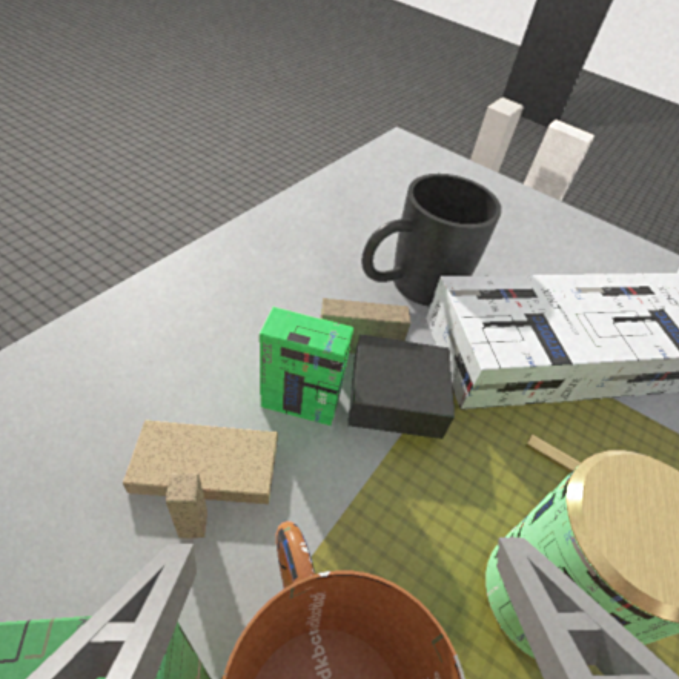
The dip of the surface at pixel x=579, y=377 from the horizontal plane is 90°.
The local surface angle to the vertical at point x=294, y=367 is 0°.
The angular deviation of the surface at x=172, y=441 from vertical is 90°.
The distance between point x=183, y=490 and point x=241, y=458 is 58 mm.
